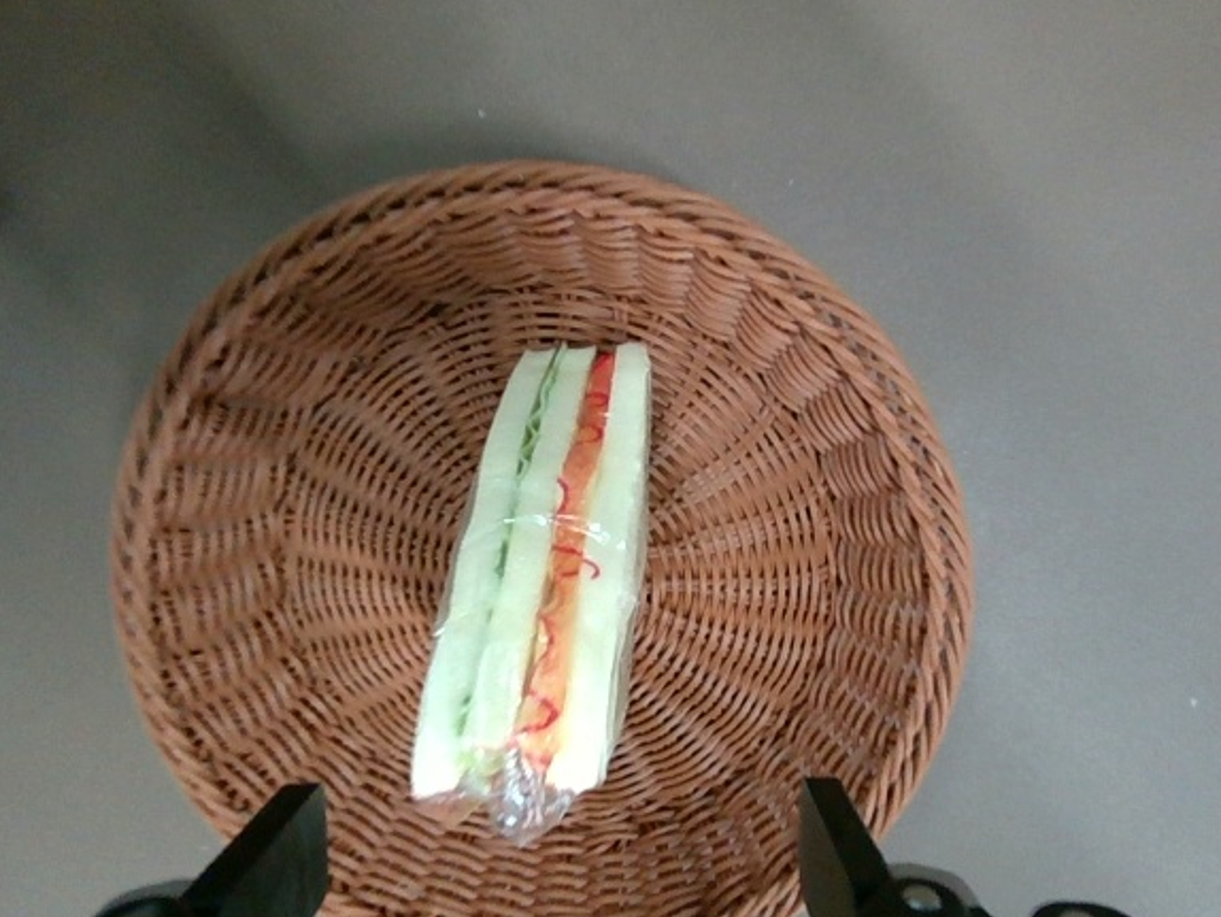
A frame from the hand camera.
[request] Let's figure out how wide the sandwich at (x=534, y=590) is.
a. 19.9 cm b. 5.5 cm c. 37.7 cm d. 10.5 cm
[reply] b
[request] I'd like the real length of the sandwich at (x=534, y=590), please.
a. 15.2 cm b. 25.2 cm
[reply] a
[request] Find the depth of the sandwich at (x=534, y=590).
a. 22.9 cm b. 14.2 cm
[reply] a
